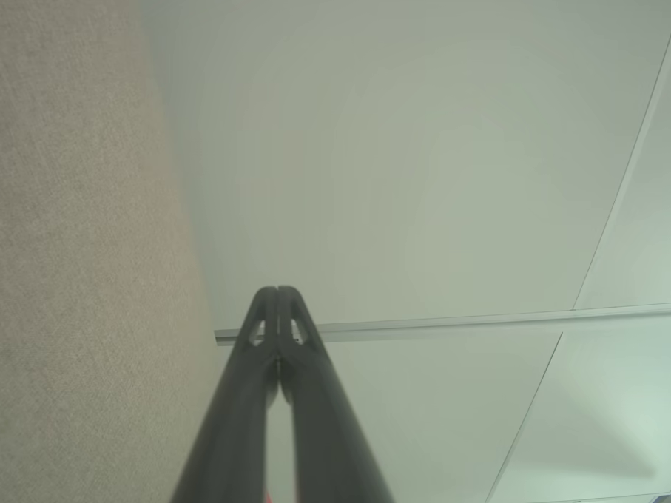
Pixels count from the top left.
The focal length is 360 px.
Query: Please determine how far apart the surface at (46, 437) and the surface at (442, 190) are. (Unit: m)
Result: 0.67 m
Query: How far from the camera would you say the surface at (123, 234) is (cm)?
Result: 26 cm
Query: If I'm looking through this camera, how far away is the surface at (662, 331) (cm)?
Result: 90 cm
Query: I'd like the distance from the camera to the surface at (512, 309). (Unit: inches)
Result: 34 in
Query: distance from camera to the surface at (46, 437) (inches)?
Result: 7 in
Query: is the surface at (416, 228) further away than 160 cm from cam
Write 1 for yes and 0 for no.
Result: 0
